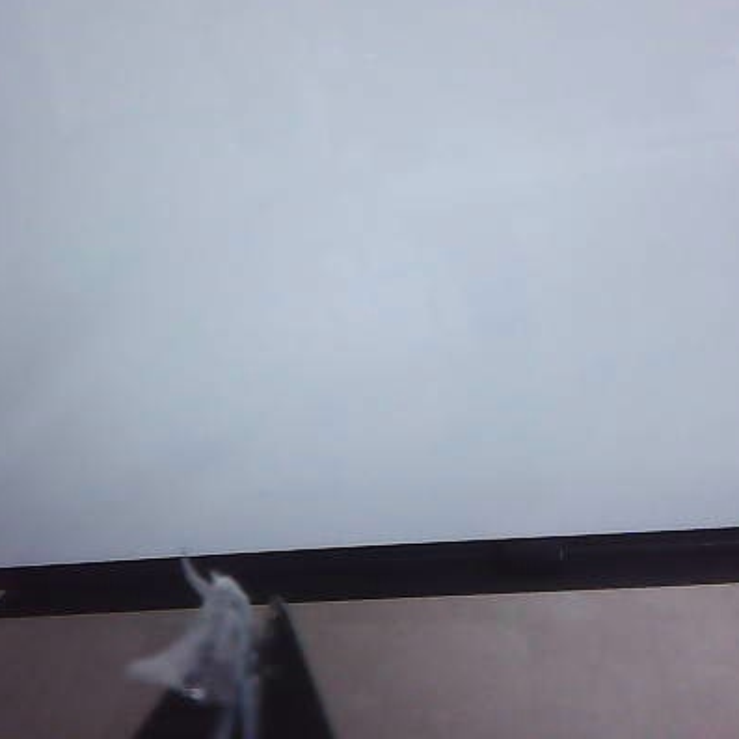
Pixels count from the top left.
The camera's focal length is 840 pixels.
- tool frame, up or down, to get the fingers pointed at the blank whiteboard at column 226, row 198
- Down
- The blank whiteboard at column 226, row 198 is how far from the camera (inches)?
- 16.3 in
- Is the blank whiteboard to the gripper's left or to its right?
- Left
